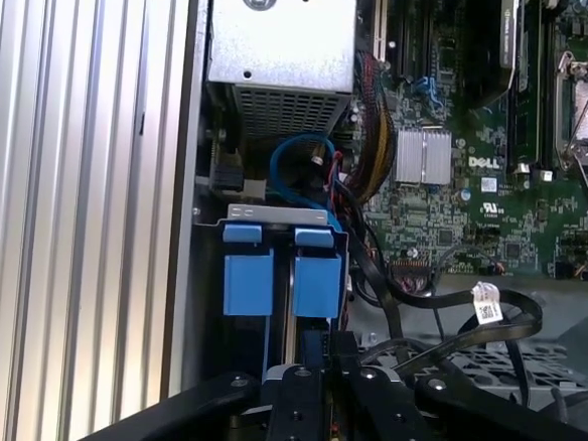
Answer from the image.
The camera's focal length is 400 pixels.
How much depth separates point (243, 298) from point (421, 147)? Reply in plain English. Approximately 14.0cm.
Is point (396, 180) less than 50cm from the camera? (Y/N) Y
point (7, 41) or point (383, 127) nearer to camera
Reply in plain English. Point (383, 127).
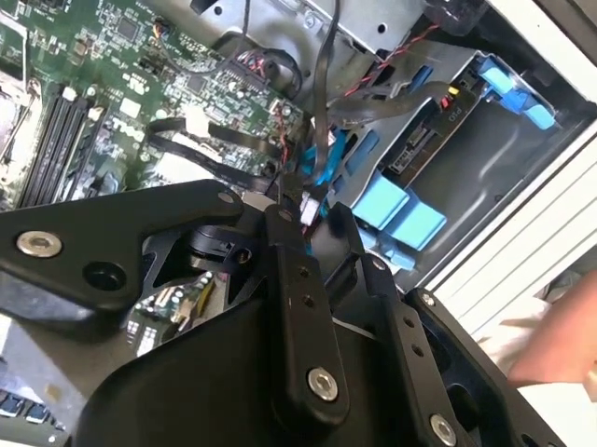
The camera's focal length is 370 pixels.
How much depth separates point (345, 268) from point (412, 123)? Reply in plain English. Approximately 7.2cm.
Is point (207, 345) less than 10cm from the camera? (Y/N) Y
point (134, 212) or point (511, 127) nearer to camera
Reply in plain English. Point (134, 212).
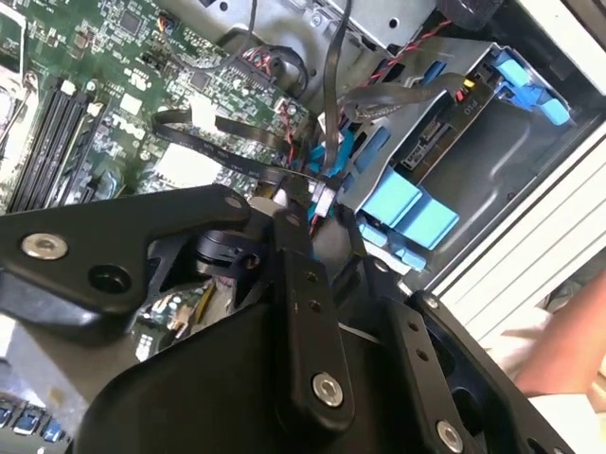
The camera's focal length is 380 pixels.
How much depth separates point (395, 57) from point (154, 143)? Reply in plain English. Approximately 8.4cm.
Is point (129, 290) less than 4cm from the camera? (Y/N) N
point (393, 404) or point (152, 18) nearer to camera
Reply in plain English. Point (393, 404).
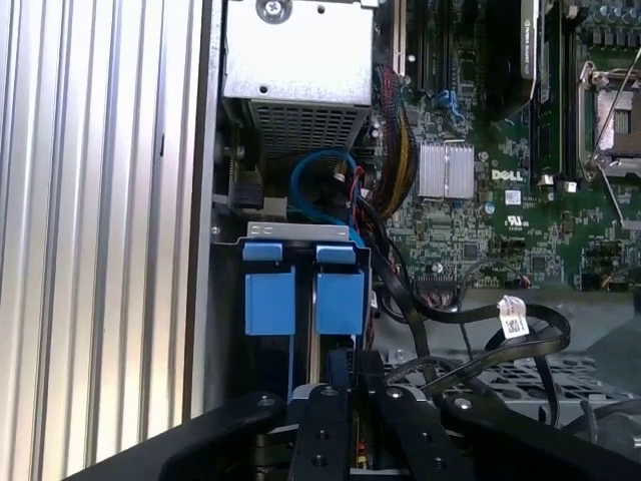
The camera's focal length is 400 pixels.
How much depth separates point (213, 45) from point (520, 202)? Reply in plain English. Approximately 15.9cm.
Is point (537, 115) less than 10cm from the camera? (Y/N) N
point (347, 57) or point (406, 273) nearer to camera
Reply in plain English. Point (347, 57).
